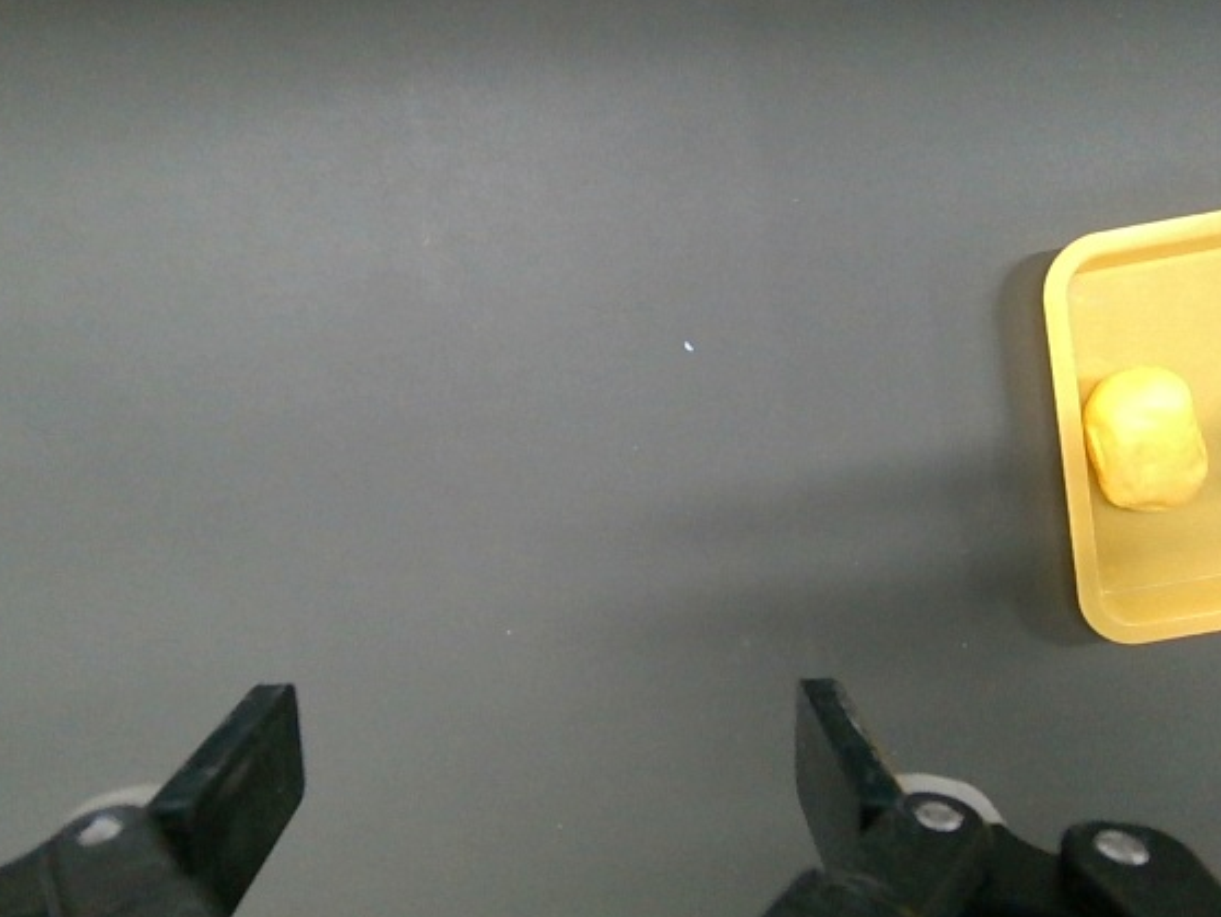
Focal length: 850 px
[request] Is the potato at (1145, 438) neither right of the centre nor in the exact middle of the photo?
[reply] no
[request] To centre the potato in the photo, should the potato be slid right or left, as seen from the camera?
[reply] left
